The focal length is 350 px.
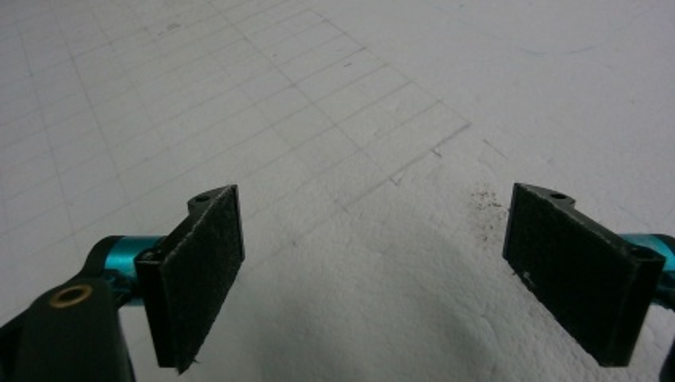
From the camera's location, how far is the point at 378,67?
186mm

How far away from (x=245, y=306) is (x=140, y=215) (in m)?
0.064

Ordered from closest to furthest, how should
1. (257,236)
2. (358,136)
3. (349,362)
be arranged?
(349,362), (257,236), (358,136)

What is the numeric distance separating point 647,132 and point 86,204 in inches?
9.59

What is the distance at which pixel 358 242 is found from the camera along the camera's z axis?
0.423 ft

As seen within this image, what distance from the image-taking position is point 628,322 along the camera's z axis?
0.063 metres

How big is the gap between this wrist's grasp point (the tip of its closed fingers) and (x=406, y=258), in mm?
27

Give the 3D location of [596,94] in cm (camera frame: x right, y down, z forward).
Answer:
(12.2, -4.5, 16.1)

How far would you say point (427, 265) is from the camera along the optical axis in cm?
12.2

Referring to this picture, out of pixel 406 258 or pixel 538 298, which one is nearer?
pixel 538 298

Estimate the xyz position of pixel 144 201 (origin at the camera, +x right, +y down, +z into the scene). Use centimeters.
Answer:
(-8.3, 0.5, 14.9)

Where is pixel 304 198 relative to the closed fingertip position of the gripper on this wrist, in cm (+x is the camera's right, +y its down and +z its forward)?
(-2.2, -0.3, 3.0)

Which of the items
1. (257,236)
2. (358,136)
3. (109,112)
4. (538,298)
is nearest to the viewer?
(538,298)

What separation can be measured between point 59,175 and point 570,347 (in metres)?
0.216

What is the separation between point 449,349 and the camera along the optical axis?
0.106m

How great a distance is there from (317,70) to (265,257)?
0.110 metres

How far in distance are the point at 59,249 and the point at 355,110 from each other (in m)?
0.140

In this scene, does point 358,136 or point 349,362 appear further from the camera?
point 358,136

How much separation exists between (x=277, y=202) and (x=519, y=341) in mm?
97

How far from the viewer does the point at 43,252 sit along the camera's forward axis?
0.454ft

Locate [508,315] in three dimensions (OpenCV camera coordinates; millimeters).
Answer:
(55, 40, 110)

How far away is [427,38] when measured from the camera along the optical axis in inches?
7.76

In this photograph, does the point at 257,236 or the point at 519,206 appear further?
the point at 257,236

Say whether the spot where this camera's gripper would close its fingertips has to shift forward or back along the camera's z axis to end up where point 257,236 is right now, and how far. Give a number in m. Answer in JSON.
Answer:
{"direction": "forward", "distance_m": 0.022}

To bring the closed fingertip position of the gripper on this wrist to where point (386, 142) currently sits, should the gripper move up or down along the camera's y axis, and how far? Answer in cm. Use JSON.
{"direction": "up", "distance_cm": 2.8}

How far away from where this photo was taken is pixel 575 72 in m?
0.171

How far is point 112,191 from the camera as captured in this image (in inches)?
6.02
